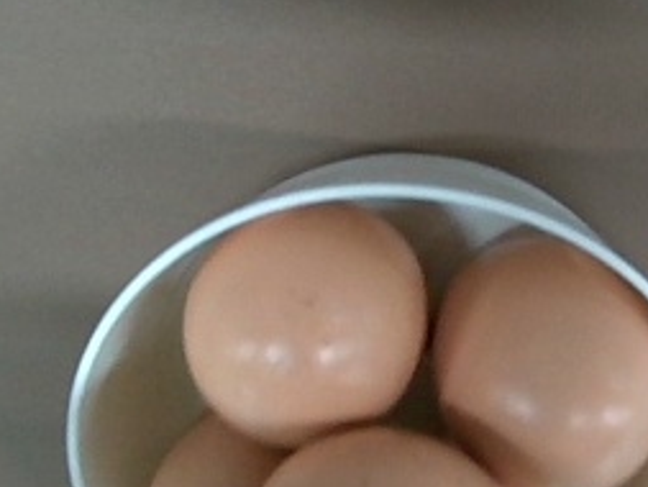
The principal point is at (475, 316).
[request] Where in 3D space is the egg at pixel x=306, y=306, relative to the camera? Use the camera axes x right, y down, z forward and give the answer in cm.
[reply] -2.7, -0.2, 16.0
